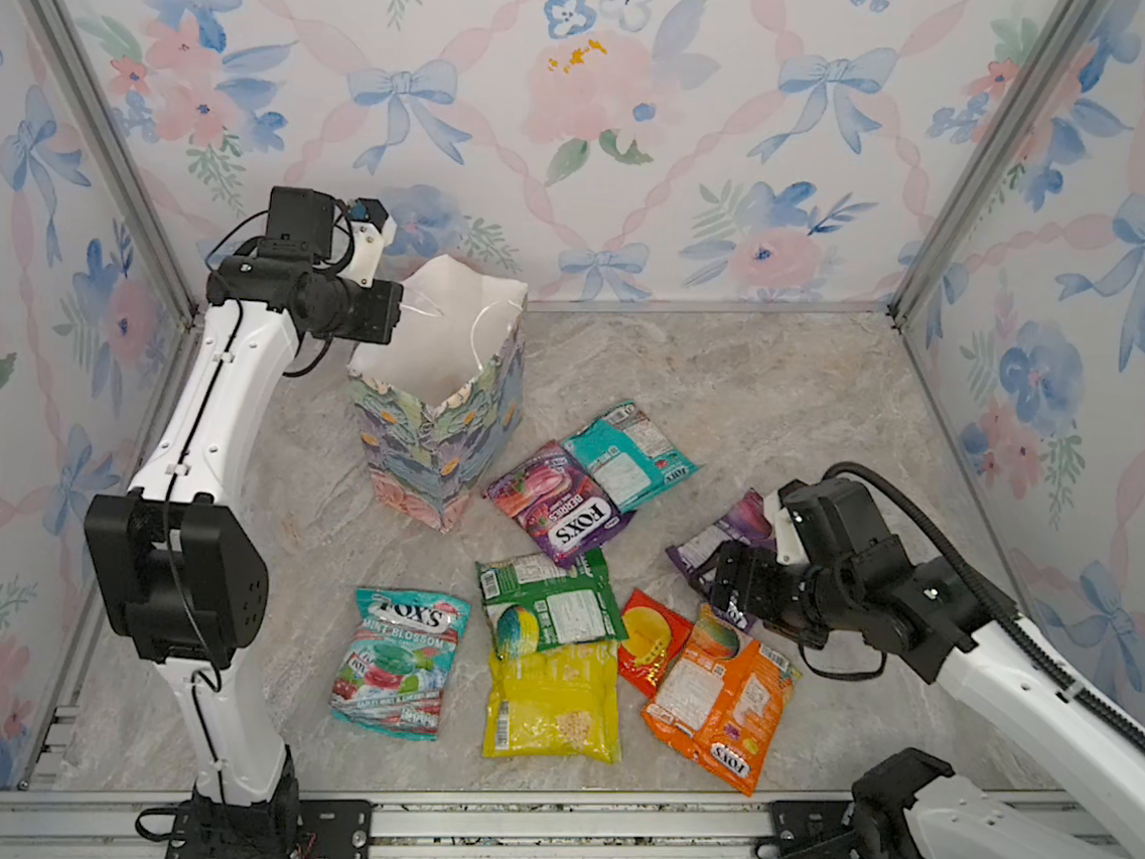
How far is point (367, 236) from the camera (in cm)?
78.7
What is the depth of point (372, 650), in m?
0.841
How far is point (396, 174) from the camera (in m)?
1.085
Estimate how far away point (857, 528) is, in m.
0.603
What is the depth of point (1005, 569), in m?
0.992
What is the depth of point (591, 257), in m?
1.202
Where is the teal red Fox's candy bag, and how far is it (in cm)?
(403, 654), 84.5 cm
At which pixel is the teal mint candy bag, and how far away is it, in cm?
(628, 453), 102.5 cm
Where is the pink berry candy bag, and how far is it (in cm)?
(550, 497), 97.6 cm
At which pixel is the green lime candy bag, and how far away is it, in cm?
(534, 603), 87.8 cm
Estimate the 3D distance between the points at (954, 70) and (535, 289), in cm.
64.5
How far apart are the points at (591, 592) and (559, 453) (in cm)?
20.7
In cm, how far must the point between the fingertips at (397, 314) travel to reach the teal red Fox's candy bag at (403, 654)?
38.6
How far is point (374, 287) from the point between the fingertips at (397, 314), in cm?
10.5
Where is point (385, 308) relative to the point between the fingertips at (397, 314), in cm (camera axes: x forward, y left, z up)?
-10.9, -0.3, -0.4
